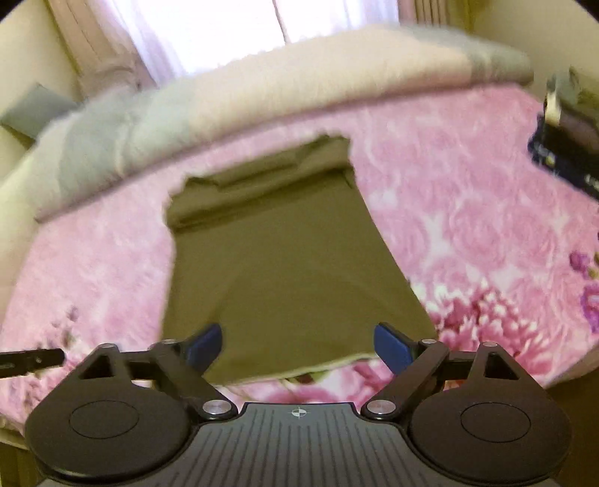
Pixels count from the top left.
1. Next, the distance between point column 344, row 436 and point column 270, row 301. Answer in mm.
Looks like 326 millimeters.
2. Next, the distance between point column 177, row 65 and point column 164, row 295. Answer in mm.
Looks like 1633 millimeters.
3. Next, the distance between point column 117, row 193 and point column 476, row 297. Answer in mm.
Looks like 874 millimeters.
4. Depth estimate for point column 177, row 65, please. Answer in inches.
Point column 177, row 65 sits about 51.3 inches away.
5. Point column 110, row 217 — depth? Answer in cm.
About 61.1 centimeters from the camera.
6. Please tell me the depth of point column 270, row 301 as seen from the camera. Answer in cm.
It's about 37.0 centimeters away.
